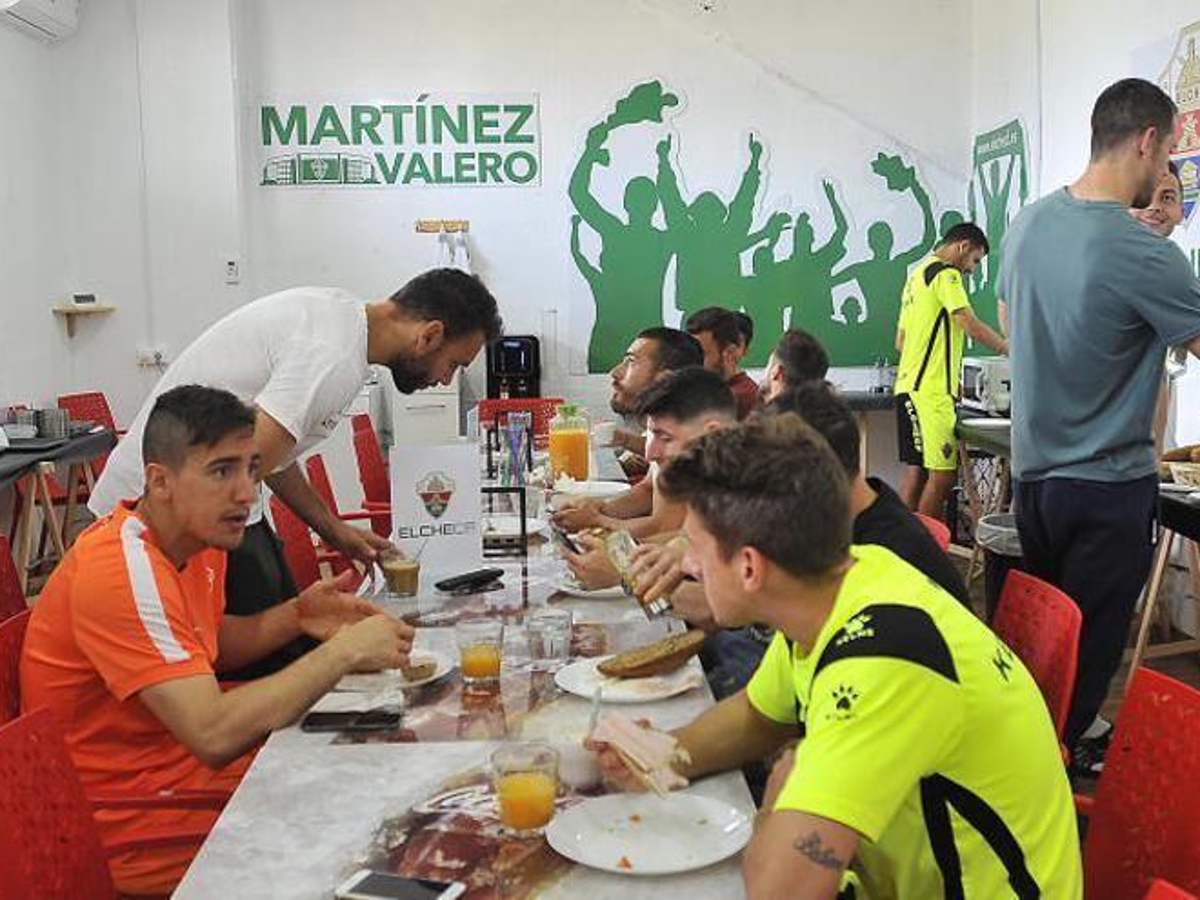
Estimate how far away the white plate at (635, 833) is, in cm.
162.2
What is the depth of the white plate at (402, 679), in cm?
226.9
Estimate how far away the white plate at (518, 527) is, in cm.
365.8
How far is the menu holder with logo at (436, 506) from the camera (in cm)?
300.6
